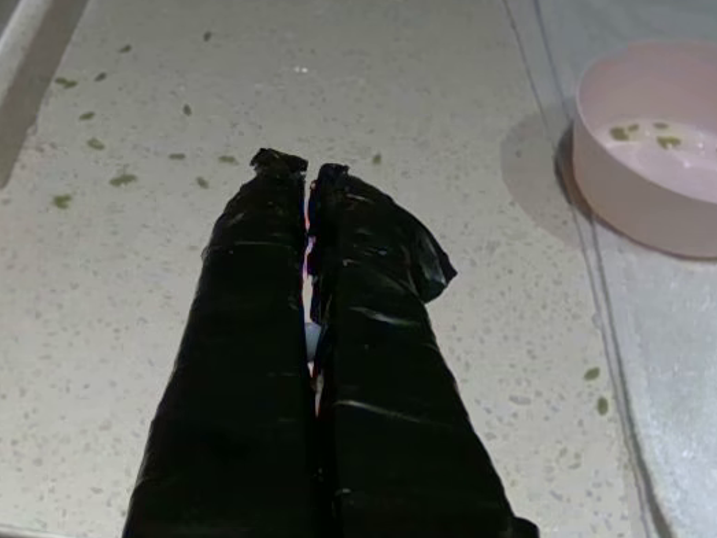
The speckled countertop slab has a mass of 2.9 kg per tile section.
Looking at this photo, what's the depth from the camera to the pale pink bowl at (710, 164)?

Roughly 48.4 centimetres

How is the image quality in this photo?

The photo is fairly dim and a little soft, with fine details blurred.

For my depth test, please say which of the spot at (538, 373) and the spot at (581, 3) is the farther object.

The spot at (581, 3)

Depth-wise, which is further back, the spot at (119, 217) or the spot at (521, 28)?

The spot at (521, 28)

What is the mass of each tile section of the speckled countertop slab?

Each tile section has a mass of 2.9 kg.

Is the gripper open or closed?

The gripper looks almost closed, with just a narrow gap between its two black fingers.

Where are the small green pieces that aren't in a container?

They are scattered on the pale speckled surface around the gripper.

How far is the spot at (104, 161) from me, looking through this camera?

Roughly 44.7 centimetres

